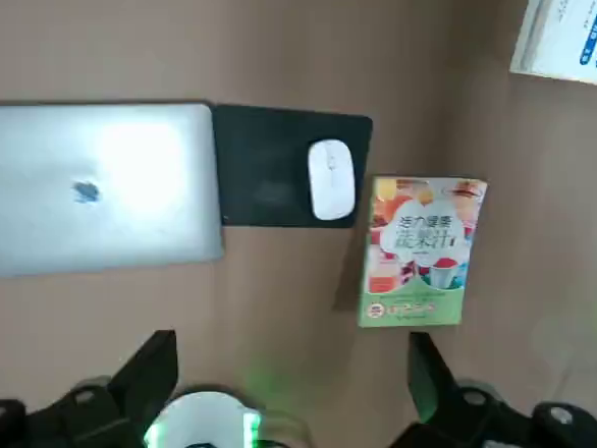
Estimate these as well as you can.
Compared with the jaws, is the silver laptop on the left or the right?
[A] left
[B] right
=> [A] left
How far does the TCP still need to travel forward to reach the level of the silver laptop?
[A] 32.2 cm
[B] 19.8 cm
[C] 12.2 cm
=> [A] 32.2 cm
